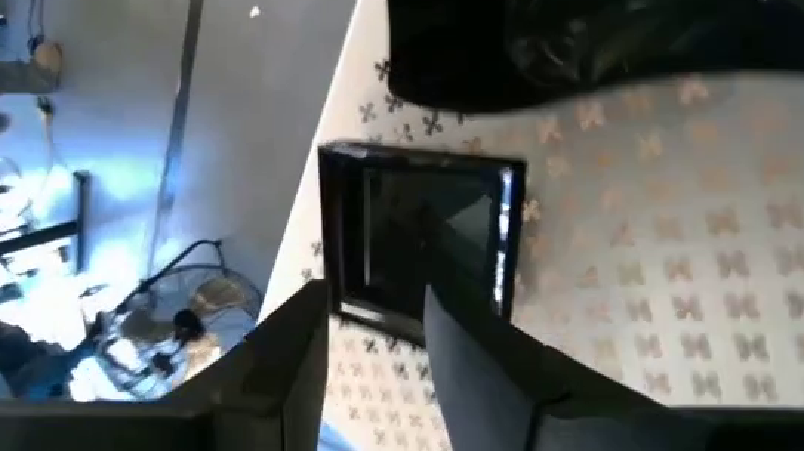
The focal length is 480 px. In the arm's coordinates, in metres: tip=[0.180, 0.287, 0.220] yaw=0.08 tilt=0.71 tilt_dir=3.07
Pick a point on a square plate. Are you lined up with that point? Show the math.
Square plate: pixel (425, 240)
Where the gripper would land if lowered vertically: (477, 257)
Error right in the picture: about -0.017 m
Error up in the picture: about 0.002 m
Picture right, in the arm's axes = (cos(yaw), sin(yaw)) = (cos(0.08), sin(0.08)) = (0.997, 0.080)
Picture up, in the arm's axes = (-sin(yaw), cos(yaw)) = (-0.080, 0.997)
Move = error right * picture right + error up * picture up = -0.017 * (0.997, 0.080) + 0.002 * (-0.080, 0.997) = (-0.017, 0.001) m
Goal = tip + move = (0.180, 0.287) + (-0.017, 0.001) = (0.163, 0.288) m
Distance to move = sqrt((-0.017)^2 + 0.001^2) = 0.017 m
Lined up (within 0.02 m)? 0.017 < 0.02, so yes
